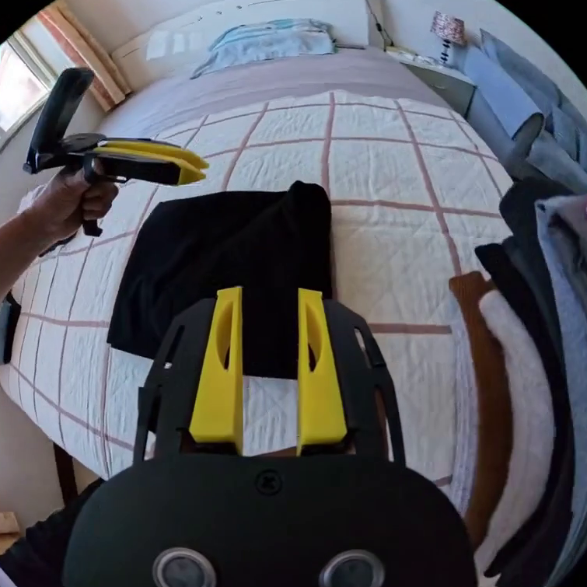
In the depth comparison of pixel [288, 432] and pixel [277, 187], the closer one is pixel [288, 432].
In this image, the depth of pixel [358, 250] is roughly 0.316 meters.
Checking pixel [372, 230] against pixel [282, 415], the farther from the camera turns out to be pixel [372, 230].
